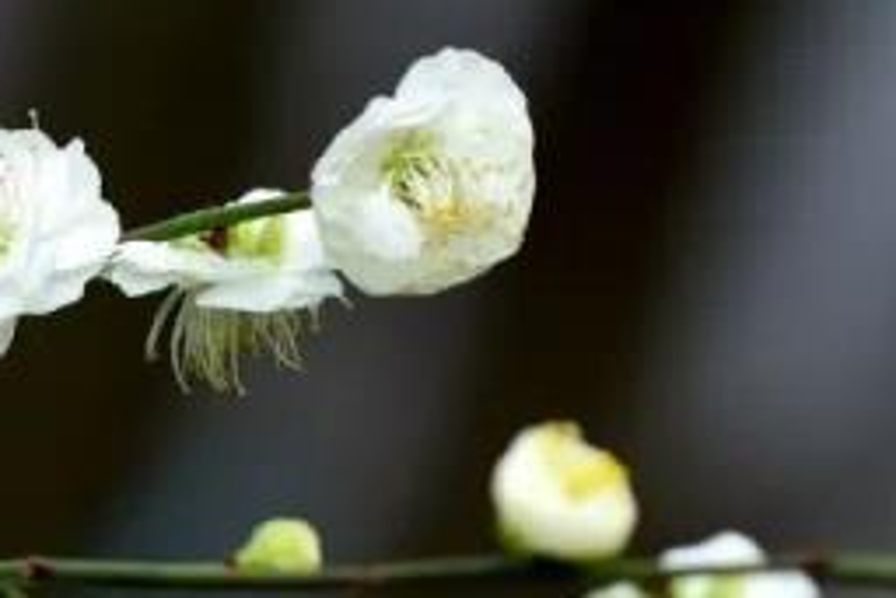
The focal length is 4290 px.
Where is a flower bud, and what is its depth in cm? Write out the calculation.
Position in the image: (561, 494)
Endpoints: (505, 456), (628, 540)
Apparent size = sqrt((628 - 505)^2 + (540 - 456)^2) = 149 px
Physical size ≈ 1.2 cm
Distance = focal length * physical size / apparent size = 4290 * 1.2 / 149 = 34.6 cm
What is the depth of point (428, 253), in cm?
37.8
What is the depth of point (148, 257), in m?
0.389
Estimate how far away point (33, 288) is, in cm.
39.2
